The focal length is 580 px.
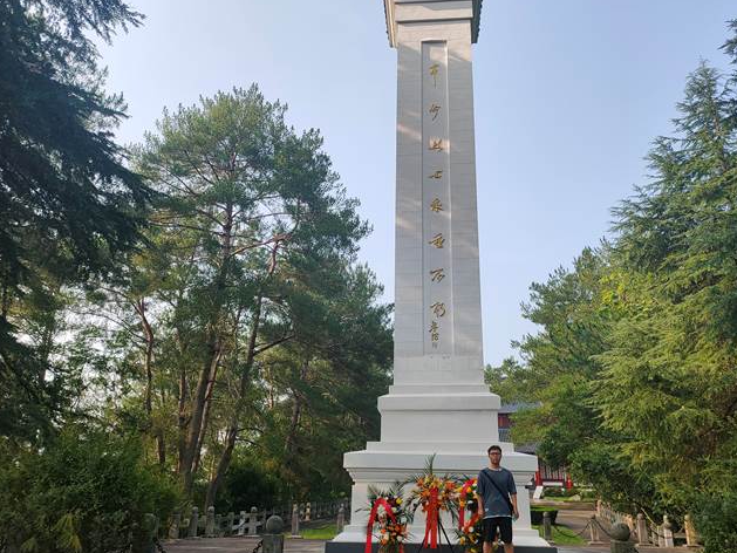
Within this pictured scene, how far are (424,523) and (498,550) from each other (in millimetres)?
1072

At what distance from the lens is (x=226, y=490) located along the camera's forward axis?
2010 centimetres

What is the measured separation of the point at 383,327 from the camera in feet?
64.5

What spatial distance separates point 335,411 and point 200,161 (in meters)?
8.99

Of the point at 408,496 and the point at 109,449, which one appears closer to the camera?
the point at 109,449

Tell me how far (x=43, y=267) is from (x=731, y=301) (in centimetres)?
1156

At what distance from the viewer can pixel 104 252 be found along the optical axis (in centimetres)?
1338

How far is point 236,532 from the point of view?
17229mm

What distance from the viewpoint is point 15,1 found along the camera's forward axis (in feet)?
27.2

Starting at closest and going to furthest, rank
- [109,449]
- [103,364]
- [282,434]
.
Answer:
[109,449] < [103,364] < [282,434]

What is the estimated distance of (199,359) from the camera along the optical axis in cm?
1636

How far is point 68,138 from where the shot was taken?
27.4ft

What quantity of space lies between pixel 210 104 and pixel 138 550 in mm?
15239

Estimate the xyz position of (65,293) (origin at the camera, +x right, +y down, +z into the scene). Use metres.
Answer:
(-8.39, 0.46, 16.43)

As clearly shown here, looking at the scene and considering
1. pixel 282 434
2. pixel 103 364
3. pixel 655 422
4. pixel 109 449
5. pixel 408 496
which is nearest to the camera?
pixel 109 449

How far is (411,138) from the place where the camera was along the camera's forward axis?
1054 cm

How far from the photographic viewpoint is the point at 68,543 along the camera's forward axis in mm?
4628

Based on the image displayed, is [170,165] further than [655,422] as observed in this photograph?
Yes

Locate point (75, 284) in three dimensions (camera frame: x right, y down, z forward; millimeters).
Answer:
(-5107, 127, 10346)

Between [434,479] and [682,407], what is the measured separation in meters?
6.55

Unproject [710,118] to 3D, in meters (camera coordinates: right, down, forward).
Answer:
(8.11, -3.74, 13.26)

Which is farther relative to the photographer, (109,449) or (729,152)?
(729,152)

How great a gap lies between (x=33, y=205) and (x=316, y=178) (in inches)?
410
